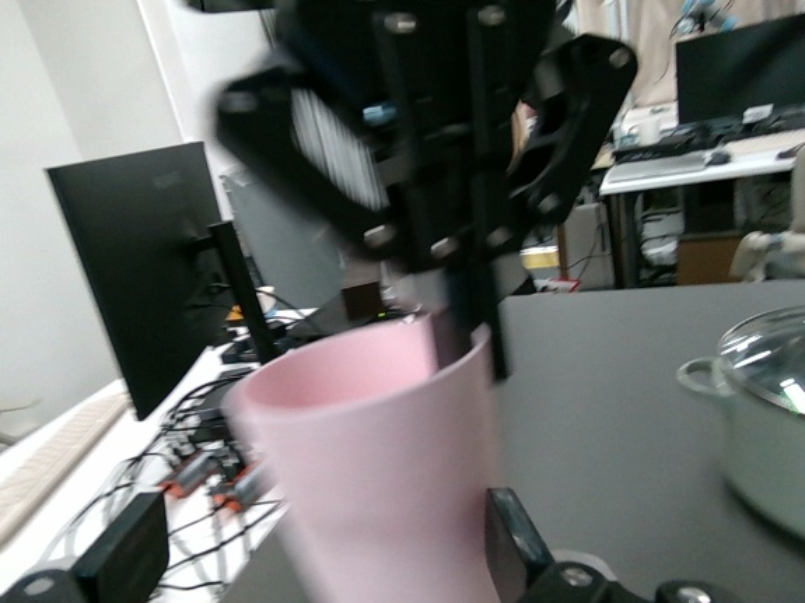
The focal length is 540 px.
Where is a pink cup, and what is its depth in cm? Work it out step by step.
Position in the image: (371, 495)
Endpoints: (275, 487), (490, 480)
Apparent span = sqrt((490 - 275)^2 + (487 - 480)^2) = 215 px
True span: about 6.4 cm
Depth = focal length * true span / apparent span = 540 * 6.4 / 215 = 16.1 cm
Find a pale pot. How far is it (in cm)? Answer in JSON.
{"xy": [760, 426], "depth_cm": 46.1}
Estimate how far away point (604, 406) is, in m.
0.725
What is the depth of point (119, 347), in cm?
65.0
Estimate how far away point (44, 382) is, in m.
2.177
